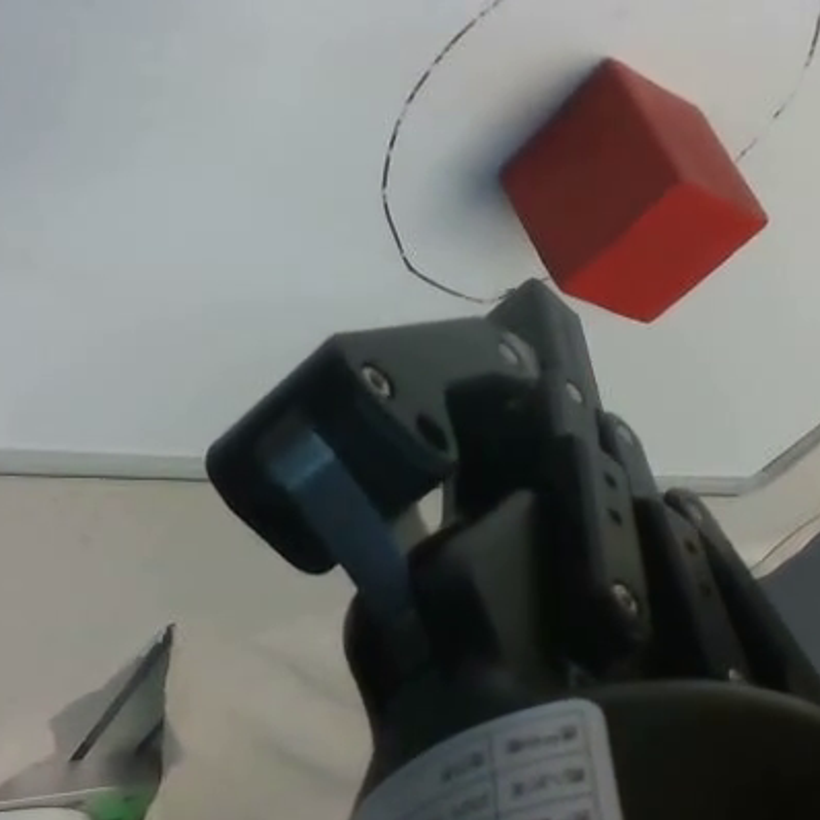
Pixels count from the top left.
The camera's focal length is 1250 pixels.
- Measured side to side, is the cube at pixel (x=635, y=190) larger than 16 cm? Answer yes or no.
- no
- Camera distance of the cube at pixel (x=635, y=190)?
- 358 mm
